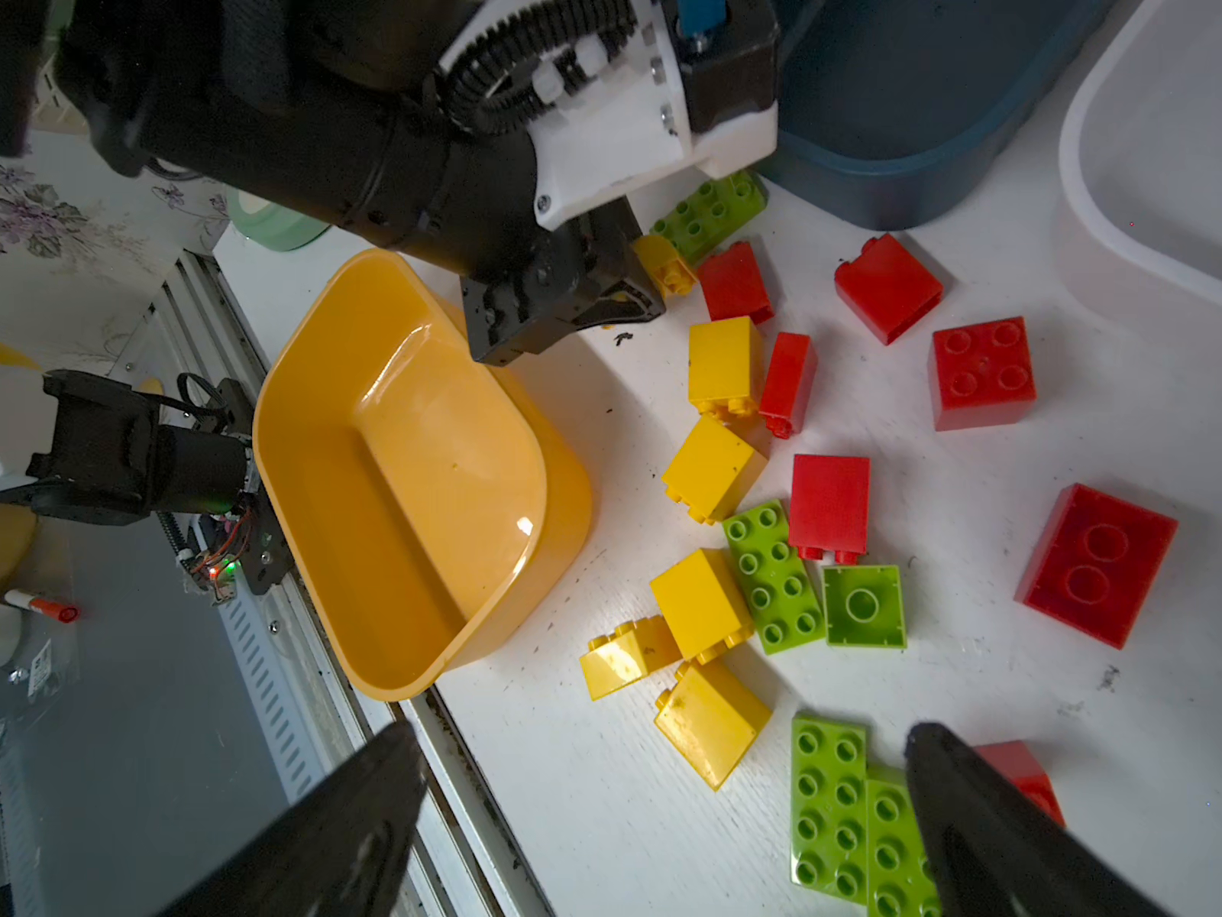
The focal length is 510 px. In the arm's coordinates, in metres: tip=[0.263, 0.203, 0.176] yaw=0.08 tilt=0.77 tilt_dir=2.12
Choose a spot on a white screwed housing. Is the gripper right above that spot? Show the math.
White screwed housing: pixel (632, 135)
Going straight down, the gripper lands at: (790, 644)
Gap right in the picture ≈ -0.025 m
Gap up in the picture ≈ 0.163 m
Picture right, in the arm's axes = (cos(yaw), sin(yaw)) = (cos(0.08), sin(0.08)) = (0.997, 0.080)
Picture up, in the arm's axes = (-sin(yaw), cos(yaw)) = (-0.080, 0.997)
Move = gap right * picture right + gap up * picture up = -0.025 * (0.997, 0.080) + 0.163 * (-0.080, 0.997) = (-0.038, 0.161) m
New position = tip + move = (0.263, 0.203) + (-0.038, 0.161) = (0.225, 0.364) m
Length of the move = sqrt((-0.038)^2 + 0.161^2) = 0.165 m
Lined up (within 0.02 m)? 0.165 >= 0.02, so no
